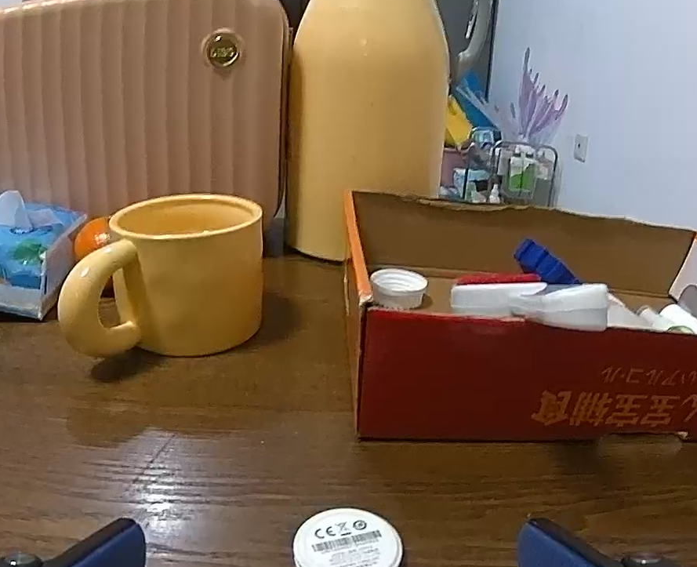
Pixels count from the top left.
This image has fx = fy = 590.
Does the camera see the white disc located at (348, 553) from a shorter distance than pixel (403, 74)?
Yes

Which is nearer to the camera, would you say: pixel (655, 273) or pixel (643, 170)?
Pixel (655, 273)

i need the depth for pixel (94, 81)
16.8 inches

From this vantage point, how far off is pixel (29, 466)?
9.4 inches

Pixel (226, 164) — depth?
18.4 inches

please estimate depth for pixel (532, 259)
14.0 inches

